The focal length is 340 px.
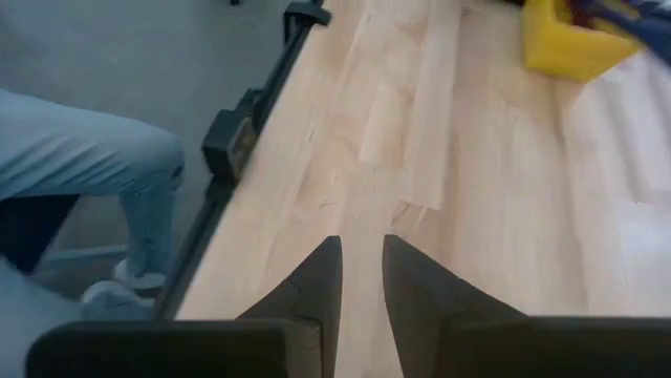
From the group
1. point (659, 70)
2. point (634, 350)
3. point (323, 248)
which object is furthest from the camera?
point (659, 70)

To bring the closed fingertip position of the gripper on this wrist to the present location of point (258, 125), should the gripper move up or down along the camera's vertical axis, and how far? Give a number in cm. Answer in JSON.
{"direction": "up", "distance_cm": 8.8}

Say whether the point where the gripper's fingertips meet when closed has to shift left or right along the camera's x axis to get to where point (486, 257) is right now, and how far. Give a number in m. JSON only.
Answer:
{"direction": "right", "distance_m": 0.132}

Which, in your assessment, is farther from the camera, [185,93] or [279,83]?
[185,93]

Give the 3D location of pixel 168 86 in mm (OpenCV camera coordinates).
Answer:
(-730, -466, 1503)

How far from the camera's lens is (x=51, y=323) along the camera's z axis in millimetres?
477

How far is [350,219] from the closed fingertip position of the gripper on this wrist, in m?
0.207

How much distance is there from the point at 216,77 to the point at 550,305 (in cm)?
158.5

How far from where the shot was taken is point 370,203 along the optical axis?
0.328 meters

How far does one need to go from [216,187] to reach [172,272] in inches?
3.26

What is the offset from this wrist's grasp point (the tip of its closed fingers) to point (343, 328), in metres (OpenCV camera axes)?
(-0.002, 0.089, 0.159)

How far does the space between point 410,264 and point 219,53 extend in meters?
1.796

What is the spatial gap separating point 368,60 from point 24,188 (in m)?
0.557

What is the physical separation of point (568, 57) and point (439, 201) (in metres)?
0.274

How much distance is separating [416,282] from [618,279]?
0.354m

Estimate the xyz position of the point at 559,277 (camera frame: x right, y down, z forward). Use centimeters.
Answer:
(21.0, 8.0, 31.2)

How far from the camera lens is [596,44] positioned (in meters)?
0.400

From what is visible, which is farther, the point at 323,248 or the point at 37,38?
the point at 37,38

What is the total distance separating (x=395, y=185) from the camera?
34.2 cm

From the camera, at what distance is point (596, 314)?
298 millimetres

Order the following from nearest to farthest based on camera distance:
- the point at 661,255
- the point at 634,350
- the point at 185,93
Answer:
1. the point at 634,350
2. the point at 661,255
3. the point at 185,93

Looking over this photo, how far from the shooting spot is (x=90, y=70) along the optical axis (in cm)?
150.3

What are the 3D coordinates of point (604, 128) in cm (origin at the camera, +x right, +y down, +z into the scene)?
(33.8, -7.8, 41.9)

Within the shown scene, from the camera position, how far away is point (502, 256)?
1.034 feet

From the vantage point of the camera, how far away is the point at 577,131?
1.346ft

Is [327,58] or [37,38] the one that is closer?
[327,58]

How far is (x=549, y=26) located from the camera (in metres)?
0.402
